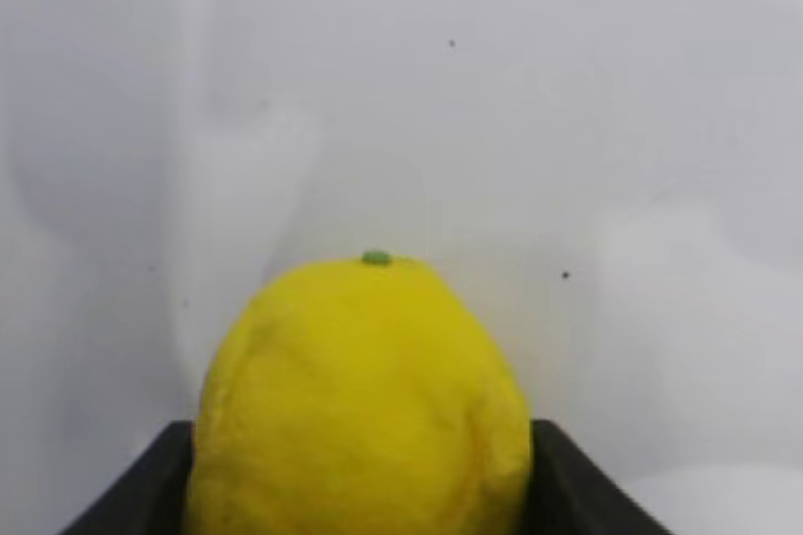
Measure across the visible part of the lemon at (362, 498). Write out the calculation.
Physical span ≈ 4.1 cm
Endpoints: (189, 482), (520, 514)
Span in the image = √((520 - 189)² + (514 - 482)²) = 333 px
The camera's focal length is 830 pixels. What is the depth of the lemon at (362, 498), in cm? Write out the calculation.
Distance = focal length · physical span / span in the image = 830 · 4.1 / 333 = 10.2 cm
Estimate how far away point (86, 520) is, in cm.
8.9
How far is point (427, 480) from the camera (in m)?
0.094
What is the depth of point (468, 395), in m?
0.099
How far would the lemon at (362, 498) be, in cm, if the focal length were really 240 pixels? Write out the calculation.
Distance = focal length · physical span / span in the image = 240 · 4.1 / 333 = 3.0 cm
